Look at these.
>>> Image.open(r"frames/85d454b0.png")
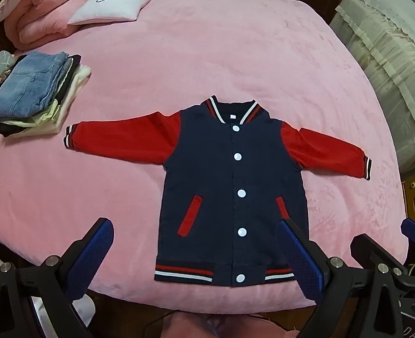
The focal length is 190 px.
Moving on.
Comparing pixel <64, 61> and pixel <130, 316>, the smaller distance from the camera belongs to pixel <64, 61>.
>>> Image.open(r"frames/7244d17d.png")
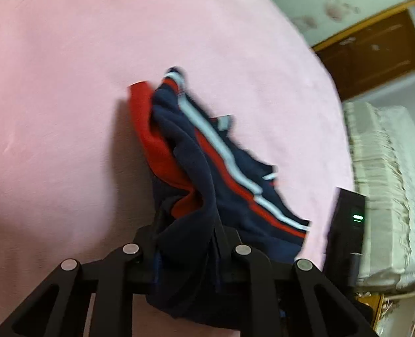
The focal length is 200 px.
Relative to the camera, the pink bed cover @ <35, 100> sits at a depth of ten centimetres.
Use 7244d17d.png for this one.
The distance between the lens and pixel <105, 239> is twelve centimetres.
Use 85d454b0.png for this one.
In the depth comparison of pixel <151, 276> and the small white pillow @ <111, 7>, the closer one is pixel <151, 276>.
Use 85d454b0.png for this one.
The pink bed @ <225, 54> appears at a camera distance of fifty-six centimetres.
